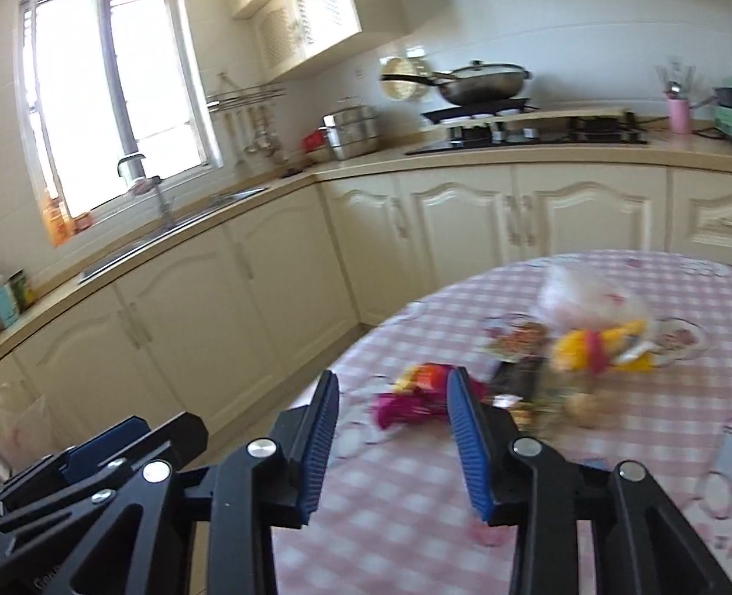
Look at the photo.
deeper object, point (334, 255) vs the table located at (680, 453) ... Point (334, 255)
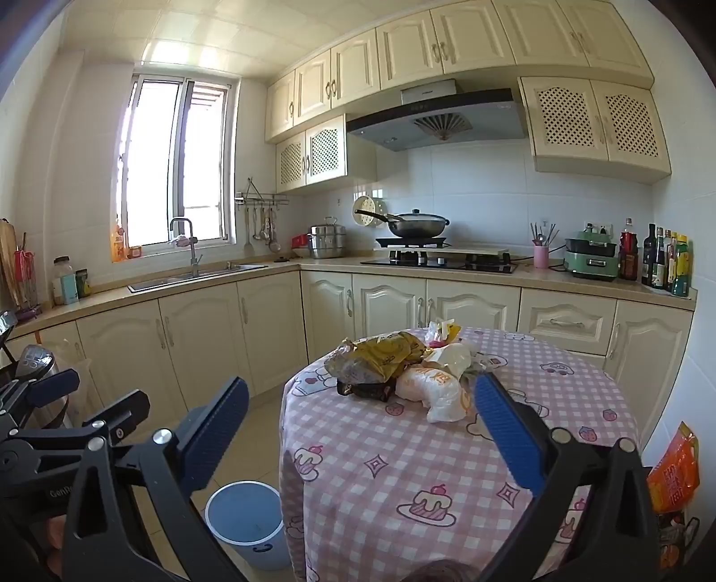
deeper object, the bucket located at (246, 519) vs the white bag located at (439, 390) ... The bucket
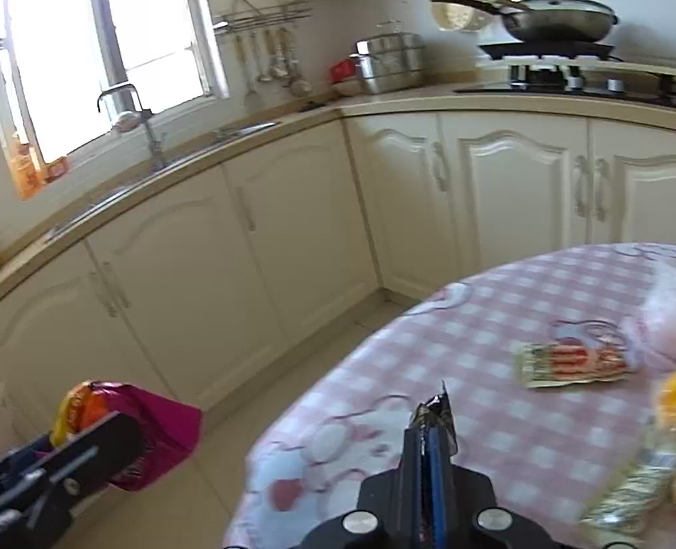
deeper object, the pale wrapper located at (634, 483) vs the red-and-white wrapper located at (574, 361) ... The red-and-white wrapper
